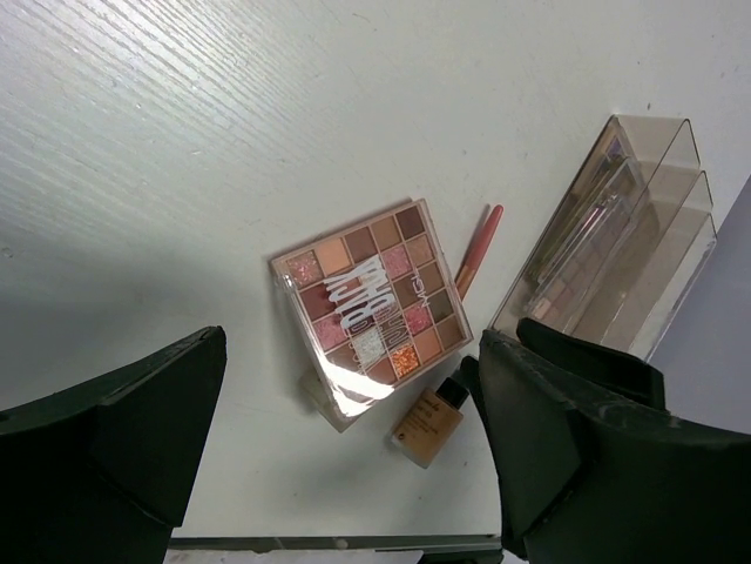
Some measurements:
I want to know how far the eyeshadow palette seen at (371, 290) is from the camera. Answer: 0.275 metres.
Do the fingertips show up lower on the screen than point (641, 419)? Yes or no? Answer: No.
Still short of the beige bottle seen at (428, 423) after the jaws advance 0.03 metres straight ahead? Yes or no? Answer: Yes.
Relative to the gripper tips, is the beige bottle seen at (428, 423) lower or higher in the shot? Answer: Lower.
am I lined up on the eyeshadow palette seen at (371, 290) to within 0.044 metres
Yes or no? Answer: No.
